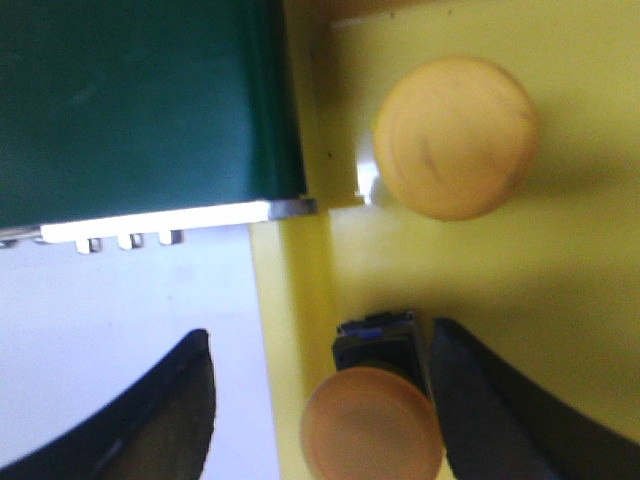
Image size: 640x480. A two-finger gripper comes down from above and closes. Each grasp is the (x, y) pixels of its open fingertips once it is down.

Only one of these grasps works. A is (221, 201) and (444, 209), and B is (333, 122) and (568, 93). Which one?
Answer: B

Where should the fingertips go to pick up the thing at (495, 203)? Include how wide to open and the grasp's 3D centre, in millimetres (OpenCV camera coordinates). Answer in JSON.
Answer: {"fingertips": [[361, 92], [537, 206]], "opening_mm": 64, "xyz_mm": [41, -25, 154]}

